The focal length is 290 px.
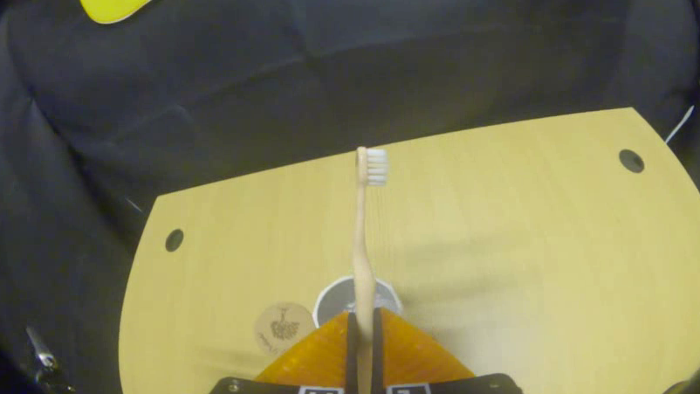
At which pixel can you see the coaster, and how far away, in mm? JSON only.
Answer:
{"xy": [284, 327], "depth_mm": 317}

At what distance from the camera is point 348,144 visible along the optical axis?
0.531 meters

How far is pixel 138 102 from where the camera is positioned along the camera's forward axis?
17.00 inches

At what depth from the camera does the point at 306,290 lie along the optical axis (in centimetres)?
34.3

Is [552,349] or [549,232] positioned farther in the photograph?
[549,232]

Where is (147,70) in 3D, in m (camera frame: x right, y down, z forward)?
(-0.391, -0.266, 0.377)

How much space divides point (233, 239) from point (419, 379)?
0.412m

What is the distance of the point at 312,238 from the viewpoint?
39.3 centimetres

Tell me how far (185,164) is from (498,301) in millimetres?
678

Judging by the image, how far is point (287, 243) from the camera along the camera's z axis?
398mm

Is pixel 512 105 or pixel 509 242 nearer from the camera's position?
pixel 509 242

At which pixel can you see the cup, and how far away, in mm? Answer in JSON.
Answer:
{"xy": [333, 300], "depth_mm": 250}

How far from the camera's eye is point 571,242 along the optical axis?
0.266 meters

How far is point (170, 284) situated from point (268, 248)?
218 mm

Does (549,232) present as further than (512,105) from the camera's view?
No

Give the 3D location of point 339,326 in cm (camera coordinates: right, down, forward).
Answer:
(-0.6, 7.1, 12.4)

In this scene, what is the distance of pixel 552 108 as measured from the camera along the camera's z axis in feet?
1.340

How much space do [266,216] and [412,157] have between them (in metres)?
0.257

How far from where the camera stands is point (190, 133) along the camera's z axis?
51.0 centimetres
